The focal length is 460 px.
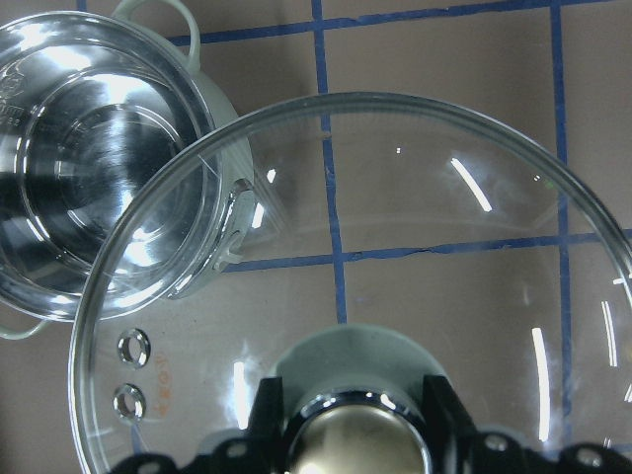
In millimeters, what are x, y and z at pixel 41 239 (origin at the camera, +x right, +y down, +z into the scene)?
(-262, 5, 425)

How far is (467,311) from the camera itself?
484mm

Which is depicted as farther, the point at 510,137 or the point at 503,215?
the point at 503,215

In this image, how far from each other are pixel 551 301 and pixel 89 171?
19.15 inches

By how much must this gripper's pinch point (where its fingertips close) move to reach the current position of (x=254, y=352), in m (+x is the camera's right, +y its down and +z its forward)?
(-0.083, 0.066, 0.328)

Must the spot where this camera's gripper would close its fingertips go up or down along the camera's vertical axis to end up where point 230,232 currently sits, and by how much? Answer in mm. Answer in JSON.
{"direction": "up", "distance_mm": 61}

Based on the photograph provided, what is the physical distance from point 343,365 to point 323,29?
395mm

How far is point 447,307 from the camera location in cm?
48.5

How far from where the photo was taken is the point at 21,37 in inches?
13.73

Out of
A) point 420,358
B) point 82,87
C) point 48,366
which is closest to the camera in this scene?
point 420,358

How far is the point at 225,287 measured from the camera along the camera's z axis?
1.610 ft

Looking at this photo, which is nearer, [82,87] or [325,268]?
[82,87]

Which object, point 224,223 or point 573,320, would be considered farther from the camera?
point 573,320

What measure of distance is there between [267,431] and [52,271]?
37.4cm

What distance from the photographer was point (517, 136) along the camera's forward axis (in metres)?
0.199

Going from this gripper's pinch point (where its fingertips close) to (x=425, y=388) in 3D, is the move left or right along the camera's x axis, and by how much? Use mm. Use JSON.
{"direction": "right", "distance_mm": 23}

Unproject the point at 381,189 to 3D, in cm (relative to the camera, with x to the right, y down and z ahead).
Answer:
(6.1, -4.6, 46.9)

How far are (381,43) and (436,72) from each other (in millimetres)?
63

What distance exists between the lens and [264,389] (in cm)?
14.5

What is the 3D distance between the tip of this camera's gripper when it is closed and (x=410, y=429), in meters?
0.029

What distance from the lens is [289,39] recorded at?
462 mm

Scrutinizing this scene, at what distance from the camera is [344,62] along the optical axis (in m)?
0.462

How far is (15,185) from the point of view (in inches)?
16.33

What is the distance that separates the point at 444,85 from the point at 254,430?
0.420 metres

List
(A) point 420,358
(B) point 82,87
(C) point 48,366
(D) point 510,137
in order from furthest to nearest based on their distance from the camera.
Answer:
(C) point 48,366
(B) point 82,87
(D) point 510,137
(A) point 420,358

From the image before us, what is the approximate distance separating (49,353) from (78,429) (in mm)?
367

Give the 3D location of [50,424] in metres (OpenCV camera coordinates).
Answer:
(-0.305, 0.214, 0.511)
